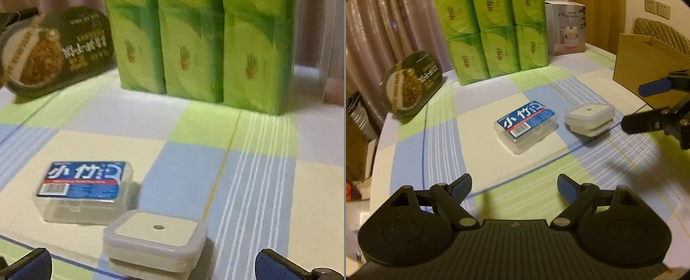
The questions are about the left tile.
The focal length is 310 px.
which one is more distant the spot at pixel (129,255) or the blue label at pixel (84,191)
The blue label at pixel (84,191).
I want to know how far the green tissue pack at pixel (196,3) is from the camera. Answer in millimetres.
350 millimetres.
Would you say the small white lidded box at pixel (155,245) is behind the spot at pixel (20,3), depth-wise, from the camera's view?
No.
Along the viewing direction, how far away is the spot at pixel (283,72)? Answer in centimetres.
35.9 centimetres.
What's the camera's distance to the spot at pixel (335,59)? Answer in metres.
0.378 metres.
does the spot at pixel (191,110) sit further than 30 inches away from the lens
No.
